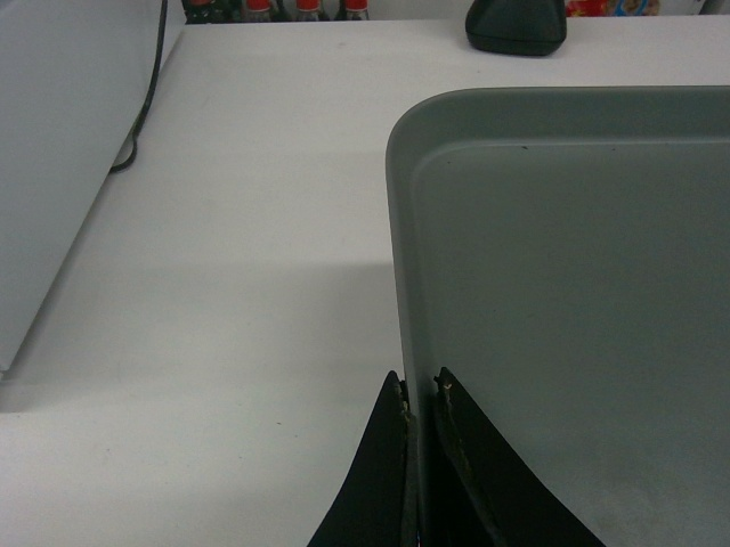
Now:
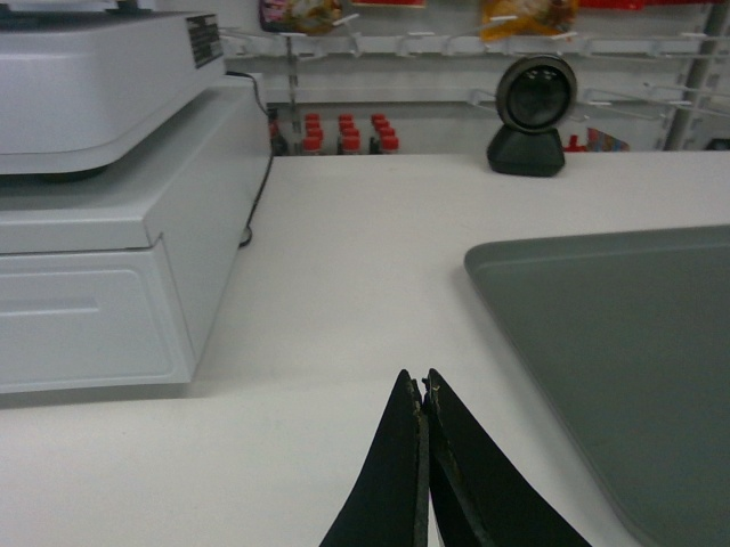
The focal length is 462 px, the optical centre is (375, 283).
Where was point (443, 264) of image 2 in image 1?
[376, 196]
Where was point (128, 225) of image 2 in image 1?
out of view
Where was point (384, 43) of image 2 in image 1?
out of view
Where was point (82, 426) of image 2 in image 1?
out of view
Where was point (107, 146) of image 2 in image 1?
out of view
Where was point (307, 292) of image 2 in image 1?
[192, 240]
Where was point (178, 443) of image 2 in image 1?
out of view
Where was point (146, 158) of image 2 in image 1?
out of view
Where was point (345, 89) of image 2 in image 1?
out of view
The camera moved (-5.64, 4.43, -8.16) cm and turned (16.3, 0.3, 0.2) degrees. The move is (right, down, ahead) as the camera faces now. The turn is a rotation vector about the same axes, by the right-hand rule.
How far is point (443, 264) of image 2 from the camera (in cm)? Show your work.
Match in image 1: (376, 196)
Lens distortion: small
Without the rotation = (376, 196) rotated by (-16.3, -0.3, -0.2) degrees = (373, 329)
Parallax in x = 373 - 443 = -70 px
Pixels from centre = 373 - 375 = -2 px
Depth = (focal length * move right - pixels from centre * move ahead) / parallax = (462 * (-5.64) - (-2) * (-8.16)) / (-70) = (-2605.68 - 16.32) / (-70) = -2622 / (-70) = 37.5 cm
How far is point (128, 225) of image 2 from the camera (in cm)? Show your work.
Match in image 1: out of view, so can't triangulate
Depth ~ 19.0 cm
